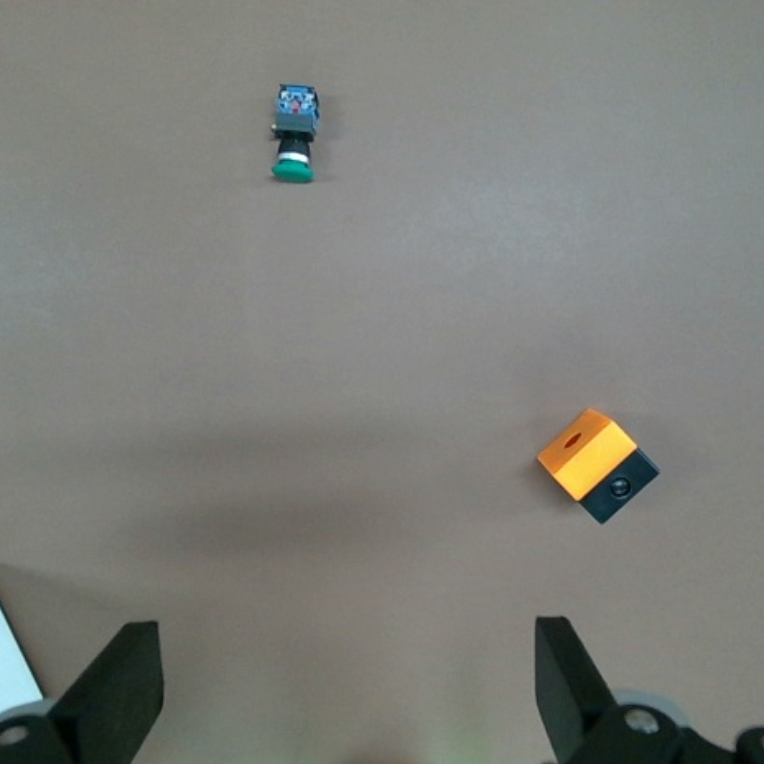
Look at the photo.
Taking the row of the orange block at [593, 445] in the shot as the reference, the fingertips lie below it.
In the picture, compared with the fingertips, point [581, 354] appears higher.
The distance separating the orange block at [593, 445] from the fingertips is 434 millimeters.
